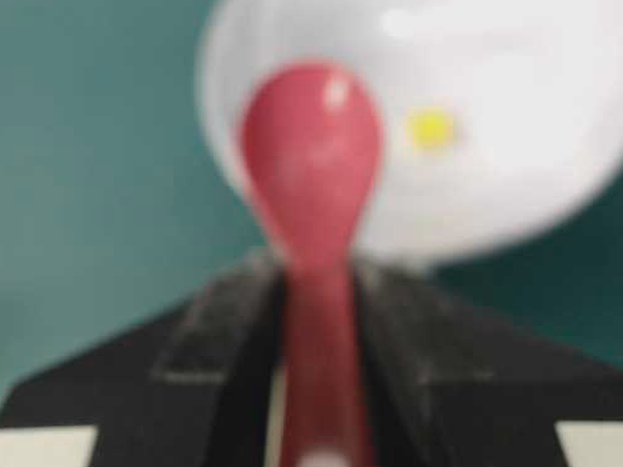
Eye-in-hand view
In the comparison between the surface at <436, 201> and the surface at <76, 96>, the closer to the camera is the surface at <436, 201>.
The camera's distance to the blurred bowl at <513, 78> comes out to 12.9 inches.
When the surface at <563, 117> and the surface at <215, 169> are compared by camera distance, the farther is the surface at <215, 169>.
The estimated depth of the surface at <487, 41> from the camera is 13.1 inches.
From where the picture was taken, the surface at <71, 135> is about 14.4 inches away.
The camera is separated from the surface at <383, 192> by 12.6 inches.
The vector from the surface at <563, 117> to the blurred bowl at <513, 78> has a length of 1.3 inches.
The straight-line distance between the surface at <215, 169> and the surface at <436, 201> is 3.8 inches.
